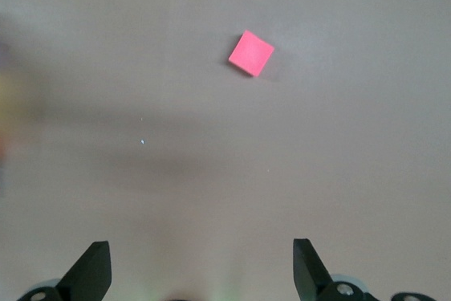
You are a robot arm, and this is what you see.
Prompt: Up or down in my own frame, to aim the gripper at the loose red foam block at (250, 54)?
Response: Up.

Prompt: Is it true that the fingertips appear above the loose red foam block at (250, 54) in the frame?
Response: No.

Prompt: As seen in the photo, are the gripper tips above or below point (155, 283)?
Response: Above.

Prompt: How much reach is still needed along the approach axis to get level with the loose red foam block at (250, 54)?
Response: 41.1 centimeters.

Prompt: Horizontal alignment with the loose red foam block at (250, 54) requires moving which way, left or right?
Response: Right.

